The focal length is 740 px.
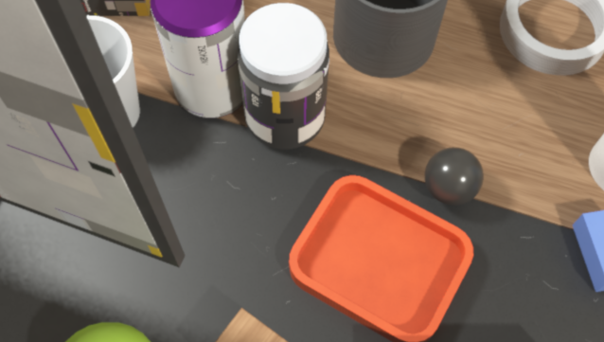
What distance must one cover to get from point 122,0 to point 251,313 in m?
0.30

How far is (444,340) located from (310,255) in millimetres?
118

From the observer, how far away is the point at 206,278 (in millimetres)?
565

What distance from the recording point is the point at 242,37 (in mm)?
519

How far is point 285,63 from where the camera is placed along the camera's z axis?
51.0cm

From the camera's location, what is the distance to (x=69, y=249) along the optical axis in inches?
22.59

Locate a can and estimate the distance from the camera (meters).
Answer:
[201,37], 0.515 meters

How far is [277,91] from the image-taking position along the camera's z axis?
0.52 m

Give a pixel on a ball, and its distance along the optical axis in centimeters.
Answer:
(453, 175), 55.3 centimeters

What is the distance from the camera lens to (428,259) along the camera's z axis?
1.868 feet

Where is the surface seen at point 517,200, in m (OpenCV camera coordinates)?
(0.173, 0.024, 0.592)

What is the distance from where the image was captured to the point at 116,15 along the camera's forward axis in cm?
66.5

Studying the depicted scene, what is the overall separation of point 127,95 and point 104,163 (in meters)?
0.27

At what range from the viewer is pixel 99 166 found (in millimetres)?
321

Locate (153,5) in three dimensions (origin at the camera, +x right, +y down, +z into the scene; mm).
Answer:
(-105, -117, 523)
